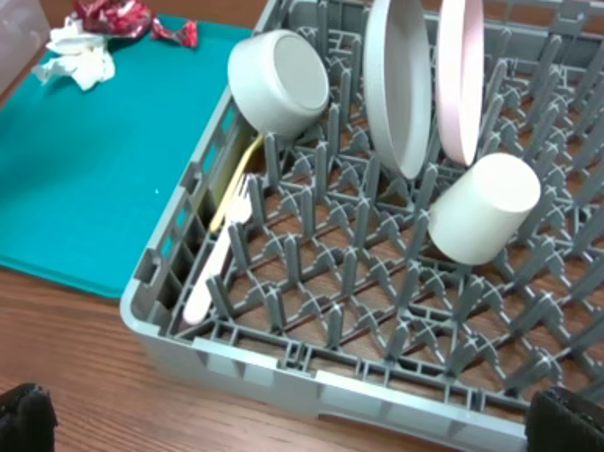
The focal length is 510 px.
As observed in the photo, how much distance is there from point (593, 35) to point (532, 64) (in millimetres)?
69

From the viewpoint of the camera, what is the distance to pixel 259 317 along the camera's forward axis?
0.485 m

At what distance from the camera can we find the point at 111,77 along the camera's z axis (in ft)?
2.193

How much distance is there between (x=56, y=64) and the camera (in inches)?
25.26

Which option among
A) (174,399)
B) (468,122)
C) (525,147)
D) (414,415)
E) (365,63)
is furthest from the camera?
(525,147)

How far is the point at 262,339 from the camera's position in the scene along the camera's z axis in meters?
0.466

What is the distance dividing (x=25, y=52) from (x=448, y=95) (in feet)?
1.888

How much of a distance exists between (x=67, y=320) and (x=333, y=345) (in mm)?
264

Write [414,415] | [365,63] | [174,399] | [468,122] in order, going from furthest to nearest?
[468,122] → [174,399] → [365,63] → [414,415]

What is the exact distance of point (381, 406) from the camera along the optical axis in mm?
363

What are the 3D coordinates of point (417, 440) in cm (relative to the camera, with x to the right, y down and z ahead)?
(9.7, 18.0, 42.6)

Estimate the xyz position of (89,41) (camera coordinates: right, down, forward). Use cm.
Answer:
(-27.9, -24.4, 65.7)

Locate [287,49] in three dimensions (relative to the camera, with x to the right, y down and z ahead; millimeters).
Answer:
(-14, -179, 512)

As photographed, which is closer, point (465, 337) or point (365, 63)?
point (365, 63)

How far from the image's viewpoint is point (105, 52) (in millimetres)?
669

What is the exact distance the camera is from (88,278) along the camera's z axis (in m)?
0.515

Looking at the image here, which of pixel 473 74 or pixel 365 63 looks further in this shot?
pixel 473 74

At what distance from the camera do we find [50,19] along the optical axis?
746 mm

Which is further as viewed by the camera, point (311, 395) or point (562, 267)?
point (562, 267)

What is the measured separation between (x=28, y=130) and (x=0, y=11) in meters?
0.147

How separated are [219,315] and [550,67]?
486 mm

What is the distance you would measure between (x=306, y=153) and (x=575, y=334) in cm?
31.8

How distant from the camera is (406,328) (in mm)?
434
